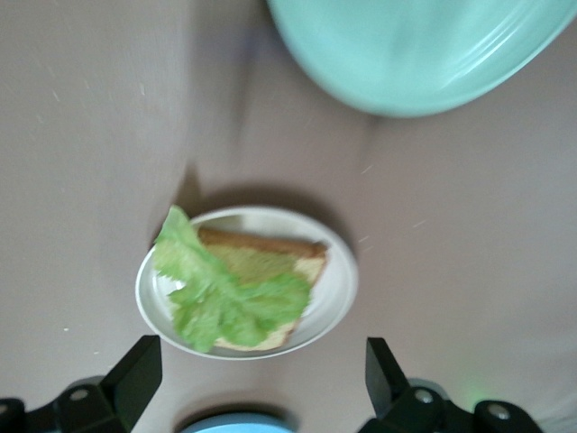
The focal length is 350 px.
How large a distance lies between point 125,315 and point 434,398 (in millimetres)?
338

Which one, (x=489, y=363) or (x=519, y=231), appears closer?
(x=519, y=231)

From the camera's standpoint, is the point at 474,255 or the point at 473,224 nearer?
the point at 473,224

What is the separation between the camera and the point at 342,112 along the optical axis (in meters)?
0.26

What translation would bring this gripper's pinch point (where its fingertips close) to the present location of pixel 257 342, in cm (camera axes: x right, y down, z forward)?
(-2.2, 6.2, 17.9)

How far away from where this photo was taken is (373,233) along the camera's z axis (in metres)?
0.33

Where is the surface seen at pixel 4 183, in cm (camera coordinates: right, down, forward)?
(-21.6, -2.6, 26.0)

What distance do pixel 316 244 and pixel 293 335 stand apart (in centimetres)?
12.7

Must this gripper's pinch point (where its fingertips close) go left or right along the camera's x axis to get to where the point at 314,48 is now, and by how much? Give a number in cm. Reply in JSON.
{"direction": "right", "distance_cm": 2.5}

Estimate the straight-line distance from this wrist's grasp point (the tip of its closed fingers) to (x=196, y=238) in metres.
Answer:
0.13

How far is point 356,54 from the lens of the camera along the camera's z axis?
22.5cm

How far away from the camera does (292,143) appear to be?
26.7 centimetres

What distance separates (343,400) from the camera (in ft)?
1.72

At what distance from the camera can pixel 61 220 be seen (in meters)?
0.28

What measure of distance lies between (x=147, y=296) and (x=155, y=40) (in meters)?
0.21

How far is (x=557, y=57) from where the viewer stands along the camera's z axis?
25.1 centimetres

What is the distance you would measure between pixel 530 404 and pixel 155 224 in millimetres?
695

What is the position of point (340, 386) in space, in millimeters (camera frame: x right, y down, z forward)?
(71, 241, 496)

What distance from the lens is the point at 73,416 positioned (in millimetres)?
95

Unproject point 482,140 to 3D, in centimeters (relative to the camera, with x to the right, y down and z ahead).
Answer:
(15.7, -6.4, 28.4)

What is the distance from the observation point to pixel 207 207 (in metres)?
0.29

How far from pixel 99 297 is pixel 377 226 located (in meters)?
0.28

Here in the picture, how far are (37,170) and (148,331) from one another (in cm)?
20.3

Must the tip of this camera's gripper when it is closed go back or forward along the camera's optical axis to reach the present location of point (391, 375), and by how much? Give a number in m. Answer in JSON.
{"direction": "back", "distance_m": 0.047}

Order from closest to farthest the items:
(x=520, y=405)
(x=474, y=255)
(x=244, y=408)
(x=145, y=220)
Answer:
(x=145, y=220) → (x=474, y=255) → (x=244, y=408) → (x=520, y=405)

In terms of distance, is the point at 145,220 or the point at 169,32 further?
the point at 145,220

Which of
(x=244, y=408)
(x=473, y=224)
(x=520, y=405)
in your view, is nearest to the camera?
(x=473, y=224)
